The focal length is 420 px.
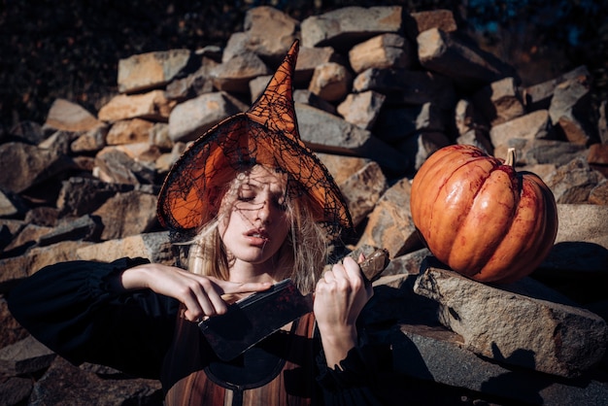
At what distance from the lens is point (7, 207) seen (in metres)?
3.69

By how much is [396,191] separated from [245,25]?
282 centimetres

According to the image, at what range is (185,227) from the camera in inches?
87.4

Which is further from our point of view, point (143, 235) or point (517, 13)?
point (517, 13)

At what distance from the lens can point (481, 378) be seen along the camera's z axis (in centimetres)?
211

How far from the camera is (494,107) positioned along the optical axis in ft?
13.8

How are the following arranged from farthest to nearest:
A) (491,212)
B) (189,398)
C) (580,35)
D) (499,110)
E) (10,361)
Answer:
(580,35)
(499,110)
(10,361)
(491,212)
(189,398)

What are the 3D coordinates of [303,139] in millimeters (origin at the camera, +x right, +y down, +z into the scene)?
(-4, -533, 3484)

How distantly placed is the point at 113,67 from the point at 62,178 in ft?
10.3

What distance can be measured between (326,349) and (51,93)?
23.1 ft

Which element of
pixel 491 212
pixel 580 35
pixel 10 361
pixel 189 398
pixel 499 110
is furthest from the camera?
pixel 580 35

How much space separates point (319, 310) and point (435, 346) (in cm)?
87

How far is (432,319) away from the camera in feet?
8.21

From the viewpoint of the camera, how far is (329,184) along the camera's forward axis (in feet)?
6.49

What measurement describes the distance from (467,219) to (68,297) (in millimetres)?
1872

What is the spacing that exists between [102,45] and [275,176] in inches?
241

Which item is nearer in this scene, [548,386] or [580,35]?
[548,386]

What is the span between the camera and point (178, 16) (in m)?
6.78

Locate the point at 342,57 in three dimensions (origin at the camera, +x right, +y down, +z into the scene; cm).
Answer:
(39, -148, 423)

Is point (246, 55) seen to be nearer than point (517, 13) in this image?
Yes

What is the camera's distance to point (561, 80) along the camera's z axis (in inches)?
171

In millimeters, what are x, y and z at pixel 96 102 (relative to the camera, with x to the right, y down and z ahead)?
(-3121, -1513, 6254)

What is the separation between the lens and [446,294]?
213cm
